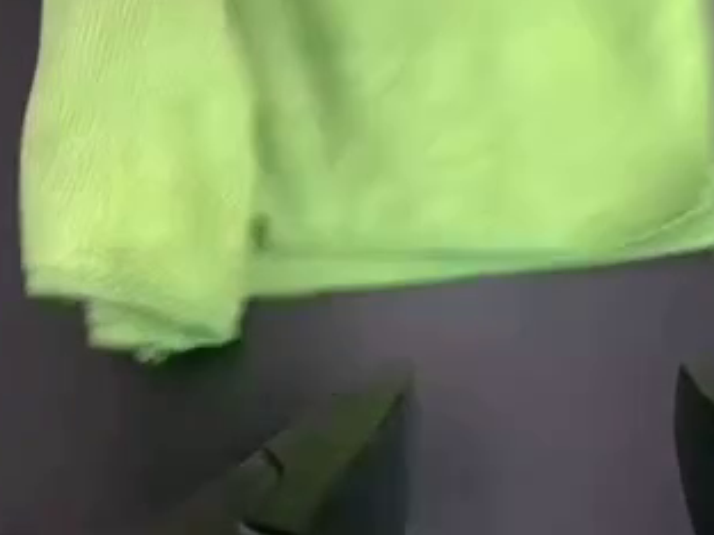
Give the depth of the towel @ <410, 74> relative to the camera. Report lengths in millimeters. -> 217 millimeters
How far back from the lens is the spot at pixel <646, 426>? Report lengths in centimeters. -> 21.6 centimeters
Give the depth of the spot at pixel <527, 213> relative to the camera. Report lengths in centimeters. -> 21.5 centimeters
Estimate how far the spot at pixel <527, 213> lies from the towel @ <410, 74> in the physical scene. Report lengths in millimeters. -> 54 millimeters
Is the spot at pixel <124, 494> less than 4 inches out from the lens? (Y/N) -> N
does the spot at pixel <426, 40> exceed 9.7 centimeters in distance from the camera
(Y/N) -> Y
